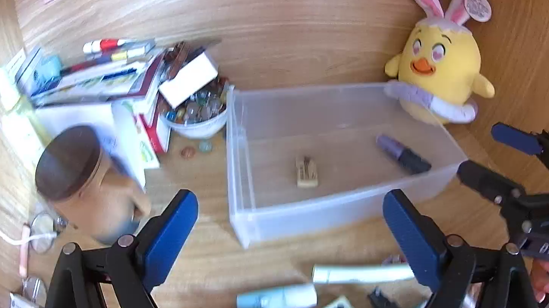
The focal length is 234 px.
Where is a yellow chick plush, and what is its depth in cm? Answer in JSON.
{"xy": [438, 71], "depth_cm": 29.1}
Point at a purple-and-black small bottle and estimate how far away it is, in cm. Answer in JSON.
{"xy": [402, 154], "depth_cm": 28.7}
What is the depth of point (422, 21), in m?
0.317
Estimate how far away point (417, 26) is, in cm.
32.7
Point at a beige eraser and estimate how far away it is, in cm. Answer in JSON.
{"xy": [307, 172], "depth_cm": 27.2}
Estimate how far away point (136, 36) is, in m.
0.266
